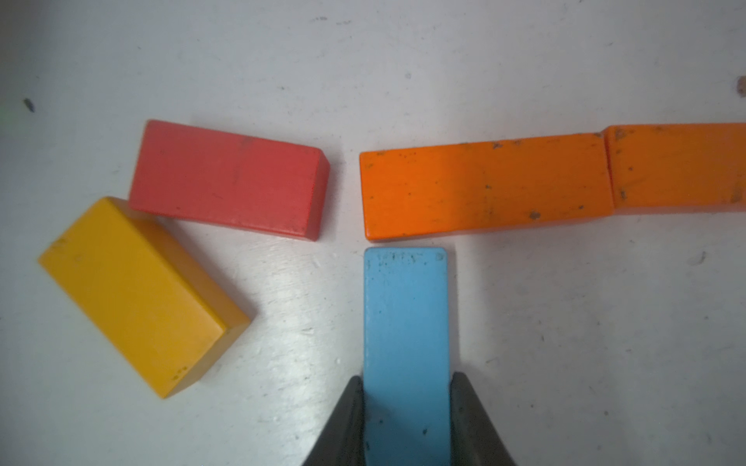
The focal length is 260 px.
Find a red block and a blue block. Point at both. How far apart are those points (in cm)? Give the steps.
Red block: at (228, 179), depth ~ 9.0 cm
Blue block: at (405, 314), depth ~ 8.5 cm
Gap in the image plane ~ 7.4 cm
Depth gap = 9.0 - 8.5 = 0.5 cm
Straight-line distance = sqrt(gap in the image plane**2 + depth gap**2) = sqrt(7.4**2 + 0.5**2) = 7.4 cm
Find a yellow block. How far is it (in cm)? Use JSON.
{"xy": [137, 290], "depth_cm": 8.5}
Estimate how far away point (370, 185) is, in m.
0.091
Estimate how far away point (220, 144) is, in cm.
9.1
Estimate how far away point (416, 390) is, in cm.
8.2
